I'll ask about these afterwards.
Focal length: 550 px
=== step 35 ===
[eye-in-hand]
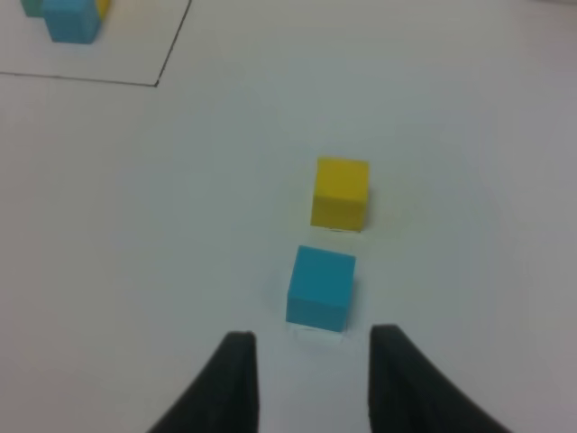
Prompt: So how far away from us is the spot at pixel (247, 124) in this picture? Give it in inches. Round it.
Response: 20 inches.

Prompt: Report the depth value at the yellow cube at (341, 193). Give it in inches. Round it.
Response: 16 inches.

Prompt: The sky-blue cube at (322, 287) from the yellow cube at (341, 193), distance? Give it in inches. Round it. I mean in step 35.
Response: 3 inches.

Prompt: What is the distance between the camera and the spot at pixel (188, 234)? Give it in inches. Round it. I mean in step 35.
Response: 17 inches.

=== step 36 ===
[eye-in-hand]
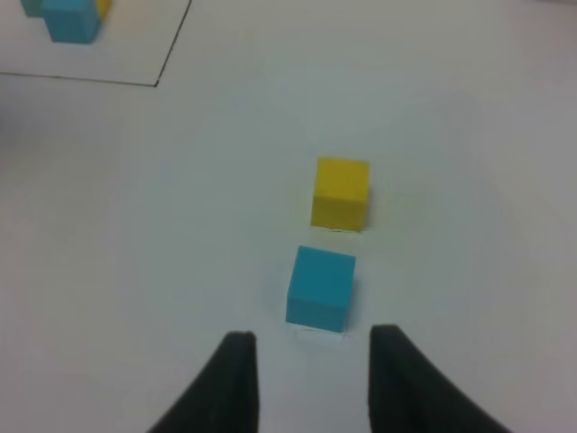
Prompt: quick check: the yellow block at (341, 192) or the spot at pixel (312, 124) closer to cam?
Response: The yellow block at (341, 192).

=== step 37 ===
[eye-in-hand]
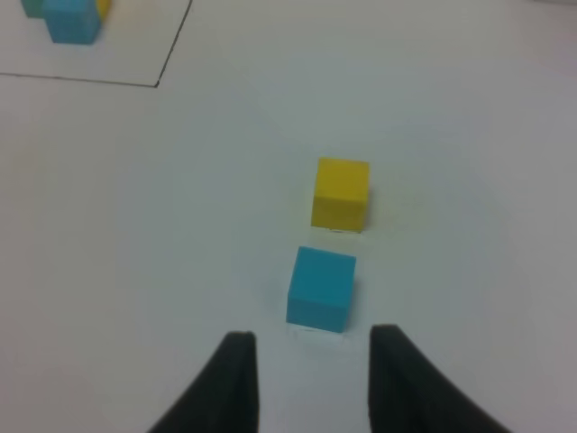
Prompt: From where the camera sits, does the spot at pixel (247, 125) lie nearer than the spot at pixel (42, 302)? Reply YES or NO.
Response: NO.

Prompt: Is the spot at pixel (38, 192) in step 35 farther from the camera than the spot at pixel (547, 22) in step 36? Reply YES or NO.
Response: NO.

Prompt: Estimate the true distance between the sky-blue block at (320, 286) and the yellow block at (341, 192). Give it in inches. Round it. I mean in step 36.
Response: 3 inches.

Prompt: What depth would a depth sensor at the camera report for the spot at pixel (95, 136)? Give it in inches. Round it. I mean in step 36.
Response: 19 inches.

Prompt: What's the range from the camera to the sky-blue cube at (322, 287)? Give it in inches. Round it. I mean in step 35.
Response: 14 inches.

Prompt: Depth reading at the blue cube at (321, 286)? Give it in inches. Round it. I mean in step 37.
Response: 14 inches.

